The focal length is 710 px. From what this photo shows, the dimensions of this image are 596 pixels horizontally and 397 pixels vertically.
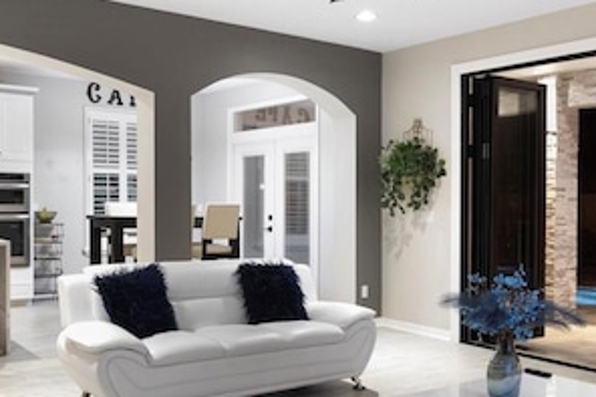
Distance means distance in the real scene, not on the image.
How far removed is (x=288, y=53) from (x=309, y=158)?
2525 mm

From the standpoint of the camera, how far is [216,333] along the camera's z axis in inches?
177

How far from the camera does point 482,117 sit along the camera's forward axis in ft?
21.8

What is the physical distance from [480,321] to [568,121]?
19.1 ft

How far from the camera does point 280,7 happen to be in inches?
228

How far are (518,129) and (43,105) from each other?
5756mm

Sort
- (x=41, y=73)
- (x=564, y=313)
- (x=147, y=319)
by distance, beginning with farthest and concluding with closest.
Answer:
(x=41, y=73) → (x=147, y=319) → (x=564, y=313)

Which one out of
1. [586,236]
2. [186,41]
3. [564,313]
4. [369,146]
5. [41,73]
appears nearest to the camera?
[564,313]

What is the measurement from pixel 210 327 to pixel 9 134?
4.79 metres

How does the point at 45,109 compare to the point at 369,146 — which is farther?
the point at 45,109

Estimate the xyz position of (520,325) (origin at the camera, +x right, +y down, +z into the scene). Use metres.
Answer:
(0.96, 0.55, 3.11)

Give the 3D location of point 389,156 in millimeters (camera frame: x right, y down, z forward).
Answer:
(899, -419, 7058)

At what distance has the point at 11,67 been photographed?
854 centimetres

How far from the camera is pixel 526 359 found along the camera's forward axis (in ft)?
19.7

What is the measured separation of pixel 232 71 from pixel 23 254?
3.75m

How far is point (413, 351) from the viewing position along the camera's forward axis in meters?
6.23

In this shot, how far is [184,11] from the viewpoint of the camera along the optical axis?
593 cm

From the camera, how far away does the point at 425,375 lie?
539 cm

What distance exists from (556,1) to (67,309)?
4271mm

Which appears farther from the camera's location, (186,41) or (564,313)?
(186,41)

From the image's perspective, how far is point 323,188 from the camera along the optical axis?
8.91 m

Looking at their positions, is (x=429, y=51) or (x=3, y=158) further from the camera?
(x=3, y=158)

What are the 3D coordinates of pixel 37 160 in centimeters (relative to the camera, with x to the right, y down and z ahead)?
(-331, -49, 898)
